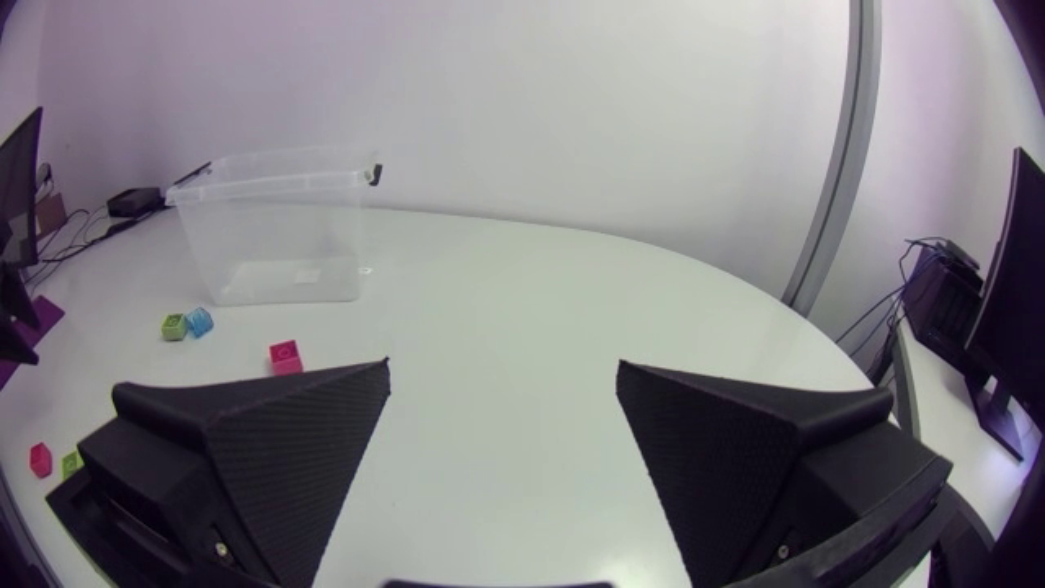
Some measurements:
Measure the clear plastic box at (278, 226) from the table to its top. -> 0.178 m
